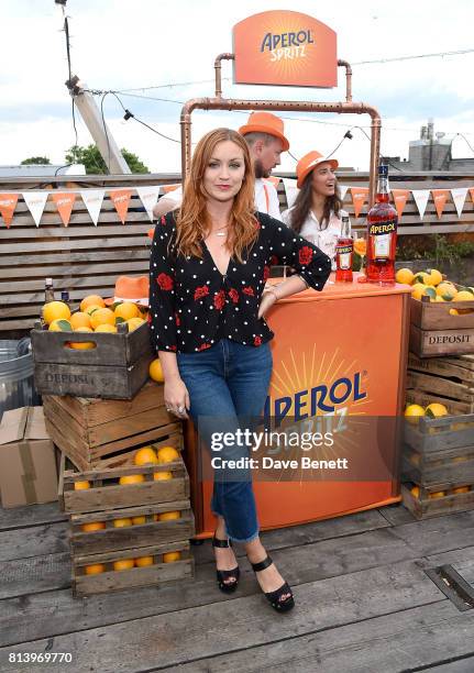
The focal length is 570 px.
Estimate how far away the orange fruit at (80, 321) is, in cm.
288.3
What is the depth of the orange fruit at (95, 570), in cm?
284.4
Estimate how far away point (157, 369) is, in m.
2.889
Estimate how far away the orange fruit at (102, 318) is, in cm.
288.7
